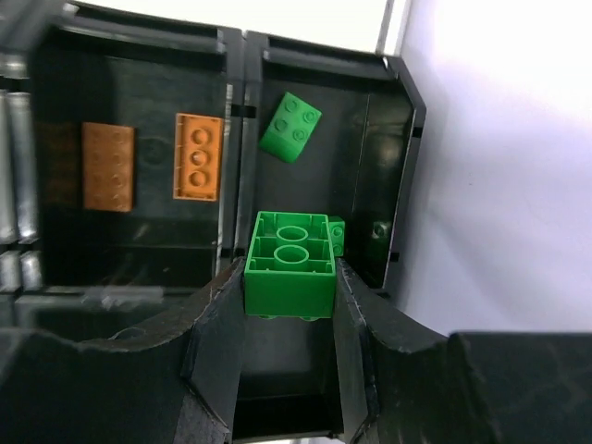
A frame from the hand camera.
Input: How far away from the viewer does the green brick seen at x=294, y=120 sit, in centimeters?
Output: 28.1 cm
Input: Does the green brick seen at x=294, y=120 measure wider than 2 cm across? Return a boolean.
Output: true
